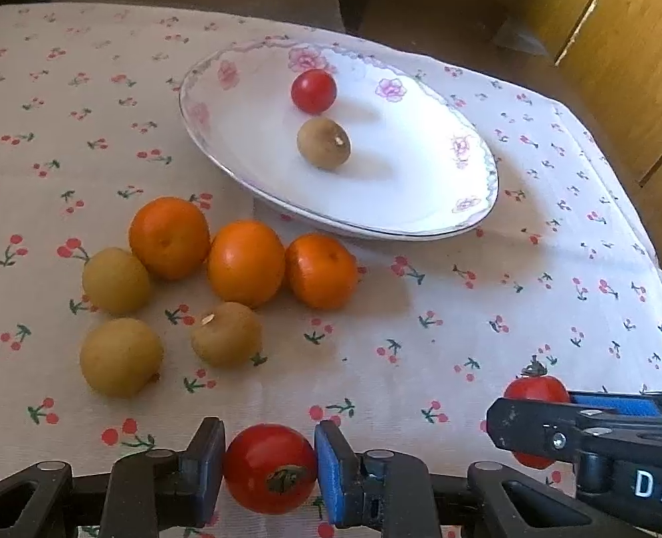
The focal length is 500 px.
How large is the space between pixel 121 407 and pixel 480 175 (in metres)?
0.225

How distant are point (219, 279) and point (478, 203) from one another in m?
0.144

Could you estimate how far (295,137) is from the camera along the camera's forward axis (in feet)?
0.929

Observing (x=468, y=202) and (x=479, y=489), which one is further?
(x=468, y=202)

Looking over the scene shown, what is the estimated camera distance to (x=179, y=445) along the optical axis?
6.38 inches

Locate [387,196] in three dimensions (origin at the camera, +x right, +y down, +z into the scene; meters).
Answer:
(0.032, -0.040, 0.275)

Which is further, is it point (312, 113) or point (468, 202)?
point (312, 113)

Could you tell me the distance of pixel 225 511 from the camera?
0.501ft

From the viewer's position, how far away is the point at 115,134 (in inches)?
9.91

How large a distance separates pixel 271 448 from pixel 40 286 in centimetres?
12.2

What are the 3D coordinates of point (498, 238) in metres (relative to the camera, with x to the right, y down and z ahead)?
(0.102, -0.020, 0.291)

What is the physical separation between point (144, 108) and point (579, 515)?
0.290 m

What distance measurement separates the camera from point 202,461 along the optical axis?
107 mm

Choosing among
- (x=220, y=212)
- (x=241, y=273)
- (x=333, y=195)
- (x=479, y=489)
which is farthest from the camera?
(x=333, y=195)

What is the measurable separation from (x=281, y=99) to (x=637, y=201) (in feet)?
2.518

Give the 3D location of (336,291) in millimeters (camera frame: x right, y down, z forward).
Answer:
(2, 9, 207)

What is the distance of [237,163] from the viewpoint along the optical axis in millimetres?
248

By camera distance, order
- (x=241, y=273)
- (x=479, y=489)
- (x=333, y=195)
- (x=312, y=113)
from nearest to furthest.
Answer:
(x=479, y=489) → (x=241, y=273) → (x=333, y=195) → (x=312, y=113)

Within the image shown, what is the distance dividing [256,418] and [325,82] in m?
0.206

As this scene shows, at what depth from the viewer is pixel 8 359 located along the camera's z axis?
0.157m

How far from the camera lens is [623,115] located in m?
0.820

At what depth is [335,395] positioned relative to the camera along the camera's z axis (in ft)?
0.641

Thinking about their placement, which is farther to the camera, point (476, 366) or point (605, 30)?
point (605, 30)
